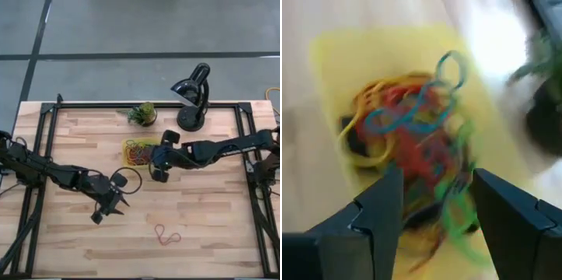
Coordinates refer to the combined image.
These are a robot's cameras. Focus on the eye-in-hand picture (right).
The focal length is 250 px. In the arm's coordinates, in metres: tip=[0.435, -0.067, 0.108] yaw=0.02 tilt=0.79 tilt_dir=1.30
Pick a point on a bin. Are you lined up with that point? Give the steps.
Bin: at (340, 54)
Where the gripper would land if lowered straight down: (392, 211)
Error right in the image ≈ -0.060 m
Error up in the image ≈ 0.148 m
Image right, in the arm's axes = (cos(yaw), sin(yaw)) = (cos(0.02), sin(0.02)) = (1.000, 0.020)
Image up, in the arm's axes = (-sin(yaw), cos(yaw)) = (-0.020, 1.000)
Move = error right × image right + error up × image up = -0.060 × (1.000, 0.020) + 0.148 × (-0.020, 1.000) = (-0.063, 0.147) m
New position = tip + move = (0.435, -0.067) + (-0.063, 0.147) = (0.372, 0.080) m
Distance to move = √((-0.063)² + 0.147²) = 0.160 m
Lined up (within 0.02 m)? 0.160 ≥ 0.02, so no
